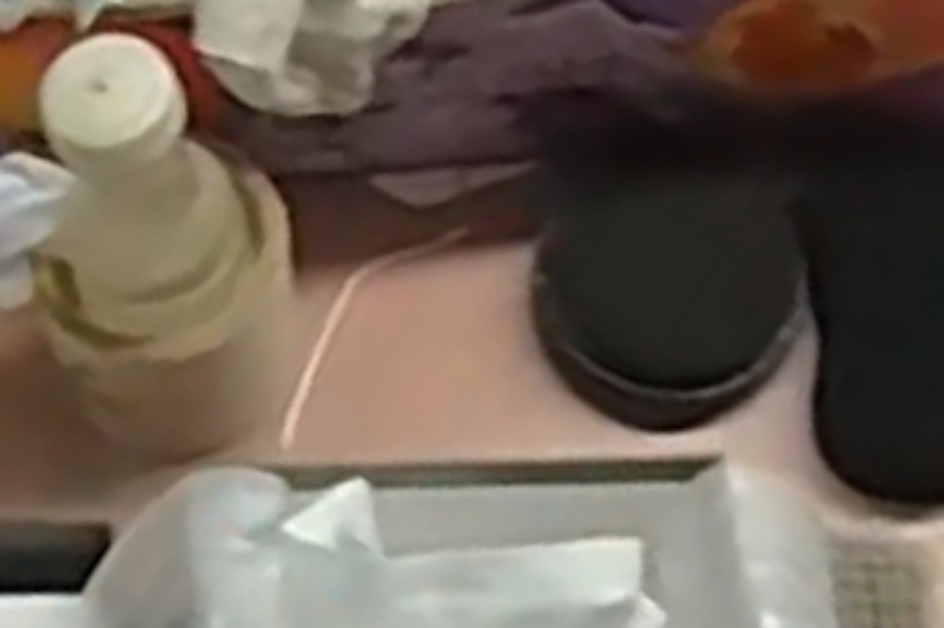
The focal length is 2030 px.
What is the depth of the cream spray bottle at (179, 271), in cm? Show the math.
Opposite edges: (149, 42), (149, 457)
Actual size ≈ 13.4 cm
Size in pixels = 457 - 42 = 415 px
Depth = focal length × actual size / size in pixels = 2030 × 13.4 / 415 = 65.5 cm
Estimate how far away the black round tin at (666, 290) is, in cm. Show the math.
Opposite edges: (530, 300), (803, 300)
Actual size ≈ 9.7 cm
Size in pixels = 803 - 530 = 273 px
Depth = focal length × actual size / size in pixels = 2030 × 9.7 / 273 = 72.1 cm
